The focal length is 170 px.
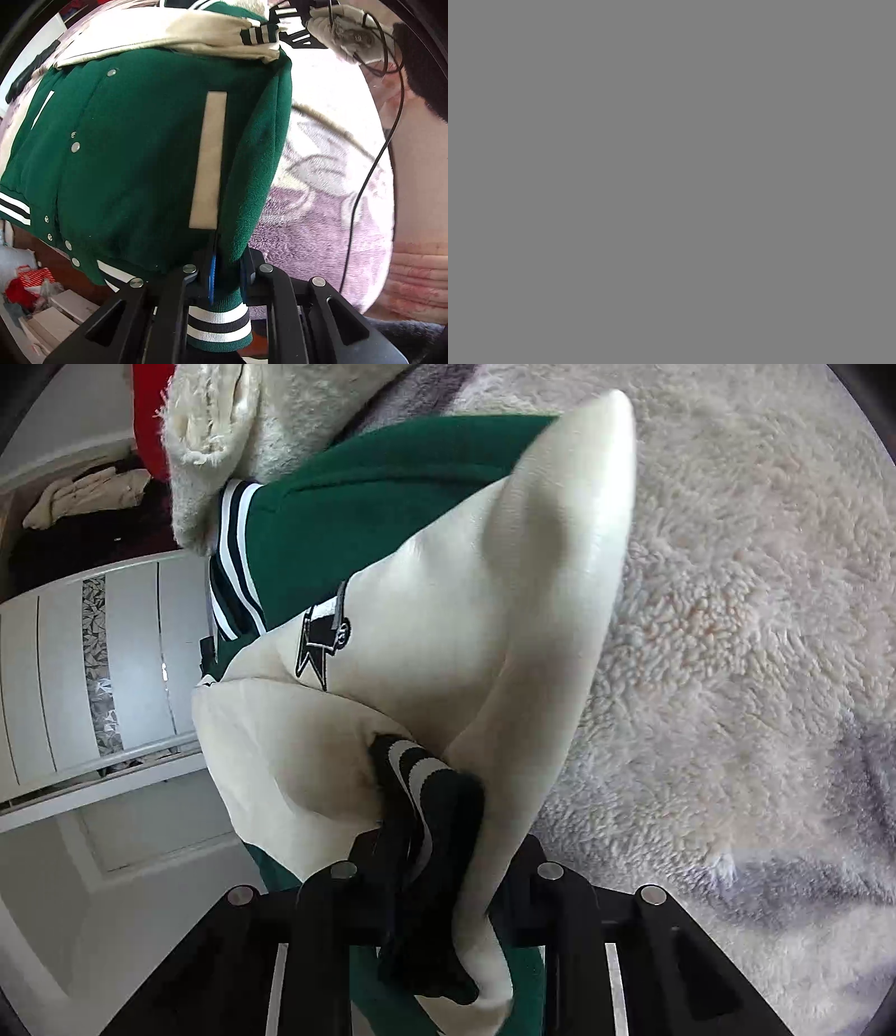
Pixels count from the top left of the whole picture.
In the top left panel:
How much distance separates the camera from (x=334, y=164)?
20.5cm

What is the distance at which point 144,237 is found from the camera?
131 millimetres

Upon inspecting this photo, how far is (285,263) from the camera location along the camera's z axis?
6.98 inches

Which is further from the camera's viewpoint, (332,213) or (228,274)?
(332,213)

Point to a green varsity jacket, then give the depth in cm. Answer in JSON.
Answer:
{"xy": [134, 157], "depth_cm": 14.3}

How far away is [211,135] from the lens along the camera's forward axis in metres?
0.147

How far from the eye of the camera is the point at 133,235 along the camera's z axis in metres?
0.131

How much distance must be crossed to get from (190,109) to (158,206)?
9.7 cm

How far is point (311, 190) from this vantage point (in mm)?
194

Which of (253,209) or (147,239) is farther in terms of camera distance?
(147,239)

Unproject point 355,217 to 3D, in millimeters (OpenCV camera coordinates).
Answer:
(192, 40, 196)

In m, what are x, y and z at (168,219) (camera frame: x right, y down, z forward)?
(-0.046, 0.024, 0.134)

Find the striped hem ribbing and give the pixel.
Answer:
[219,328]

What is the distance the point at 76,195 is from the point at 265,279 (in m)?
0.196

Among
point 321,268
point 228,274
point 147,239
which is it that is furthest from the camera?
point 321,268

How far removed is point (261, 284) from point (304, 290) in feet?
0.070

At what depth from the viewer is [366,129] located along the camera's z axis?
222 millimetres

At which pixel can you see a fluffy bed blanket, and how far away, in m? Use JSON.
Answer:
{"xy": [315, 196], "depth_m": 0.193}

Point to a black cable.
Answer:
(372,167)

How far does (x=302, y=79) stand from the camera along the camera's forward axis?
226mm

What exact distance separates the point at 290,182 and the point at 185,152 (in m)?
0.124
